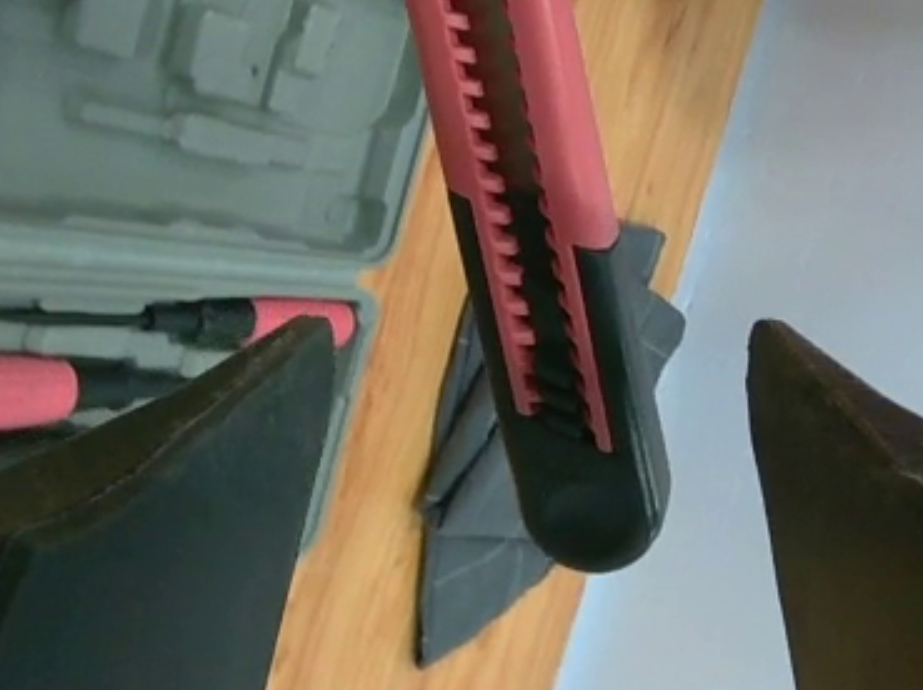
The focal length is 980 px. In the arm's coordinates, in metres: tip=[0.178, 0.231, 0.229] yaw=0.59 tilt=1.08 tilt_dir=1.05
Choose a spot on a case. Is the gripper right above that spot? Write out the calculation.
Case: pixel (198, 128)
Spot straight below the gripper: (513, 331)
Offset right in the image ≈ 0.090 m, after correcting for the viewing angle (in raw pixels, the point is left of the landing spot)
Offset up in the image ≈ -0.038 m, after correcting for the viewing angle (in raw pixels, the point is above the landing spot)
Image right, in the arm's axes = (cos(yaw), sin(yaw)) = (cos(0.59), sin(0.59)) = (0.831, 0.556)
Image up, in the arm's axes = (-sin(yaw), cos(yaw)) = (-0.556, 0.831)
Move = offset right * image right + offset up * image up = 0.090 * (0.831, 0.556) + (-0.038) * (-0.556, 0.831) = (0.096, 0.018) m
New position = tip + move = (0.178, 0.231) + (0.096, 0.018) = (0.274, 0.249) m
Length of the move = sqrt(0.096^2 + 0.018^2) = 0.098 m
Lined up (within 0.02 m)? 0.098 >= 0.02, so no
